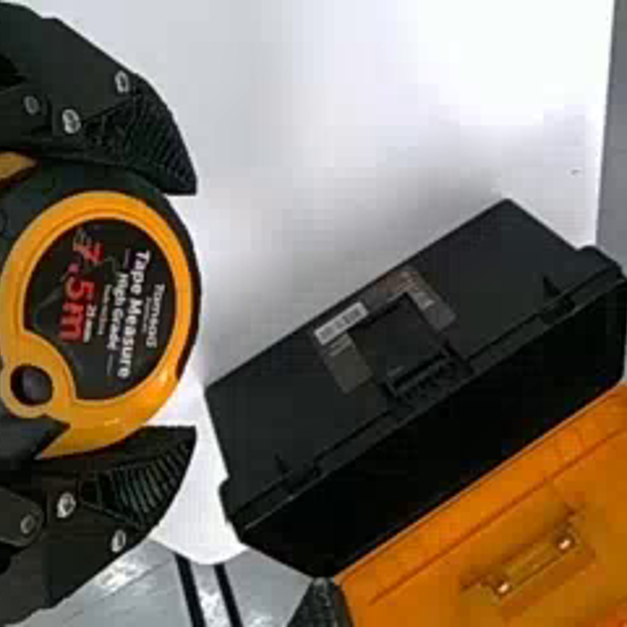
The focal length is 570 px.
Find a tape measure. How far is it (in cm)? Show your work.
Location: (77, 286)
Edge pixels: (49, 164), (75, 453)
Span in the image = sqrt((75 - 49)**2 + (453 - 164)**2) = 290 px
Actual span ~ 7.0 cm
Distance from the camera = focal length * actual span / span in the image = 570 * 7.0 / 290 = 13.8 cm
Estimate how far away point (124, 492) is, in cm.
13.9
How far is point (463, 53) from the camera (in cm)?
41.3
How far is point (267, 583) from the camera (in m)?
2.583
